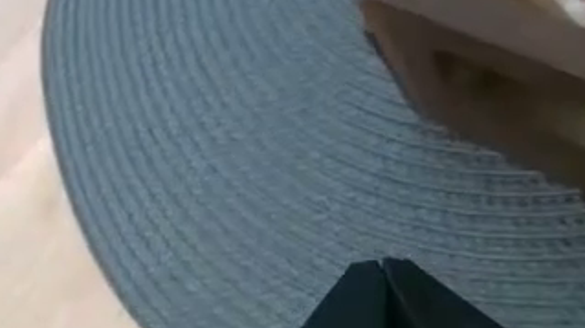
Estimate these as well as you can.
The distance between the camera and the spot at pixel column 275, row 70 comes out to 188 millimetres.
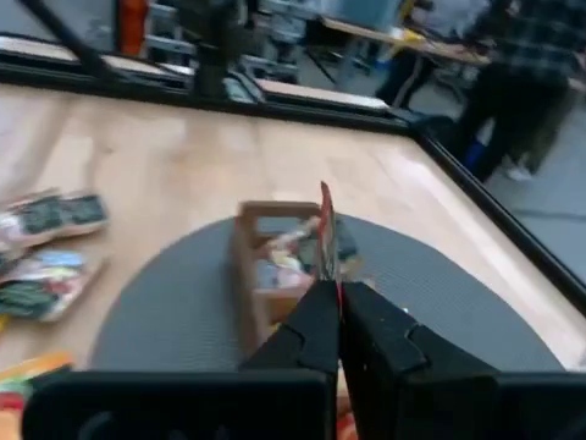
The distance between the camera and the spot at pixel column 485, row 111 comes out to 2156 millimetres.
